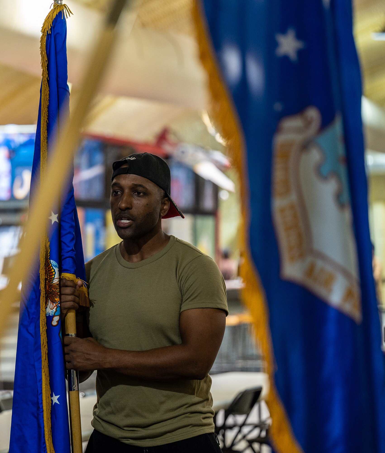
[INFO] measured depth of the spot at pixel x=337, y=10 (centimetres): 176.1
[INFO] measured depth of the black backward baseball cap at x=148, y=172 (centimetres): 221.4
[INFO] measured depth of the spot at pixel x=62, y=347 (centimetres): 221.0
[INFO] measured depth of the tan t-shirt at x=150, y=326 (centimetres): 210.9
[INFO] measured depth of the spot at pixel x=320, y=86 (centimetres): 173.3
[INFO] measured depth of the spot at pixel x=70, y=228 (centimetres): 229.3
